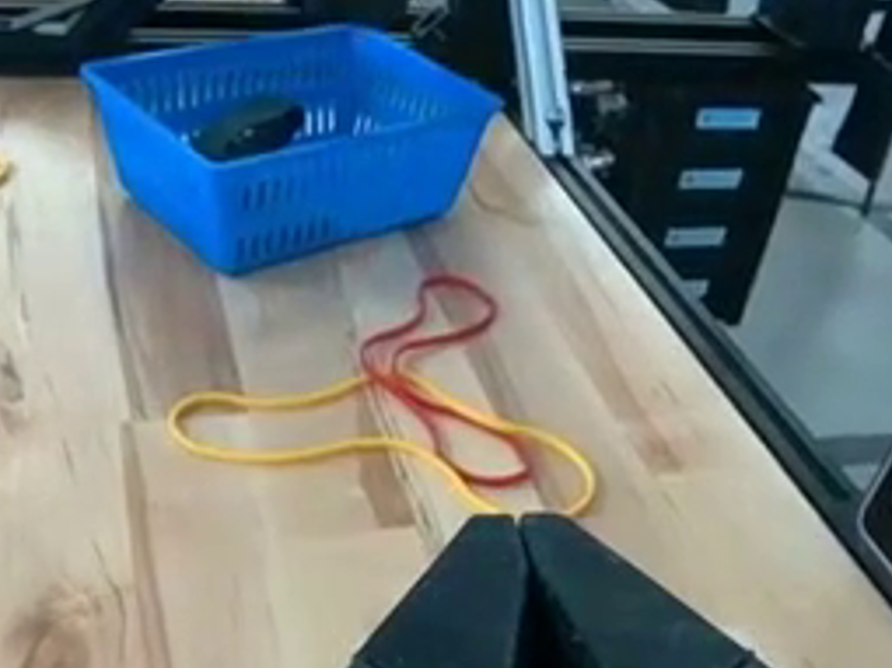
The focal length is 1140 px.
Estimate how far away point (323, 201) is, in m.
0.468
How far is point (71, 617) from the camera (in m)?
0.312
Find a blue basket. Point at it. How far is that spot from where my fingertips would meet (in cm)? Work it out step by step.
Where the fingertips would meet: pixel (528, 571), depth ≈ 11.0 cm
Blue basket: pixel (365, 176), depth ≈ 47.5 cm
Forward = object depth − fingertip depth = 47.5 − 11.0 = 36.5 cm
Right of the fingertips ≈ -3.4 cm
Down from the fingertips ≈ -10.1 cm
Straight-line distance = √(forward² + right² + down²) = √(36.5² + (-3.4)² + (-10.1)²) = 38.0 cm
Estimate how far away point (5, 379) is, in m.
0.395
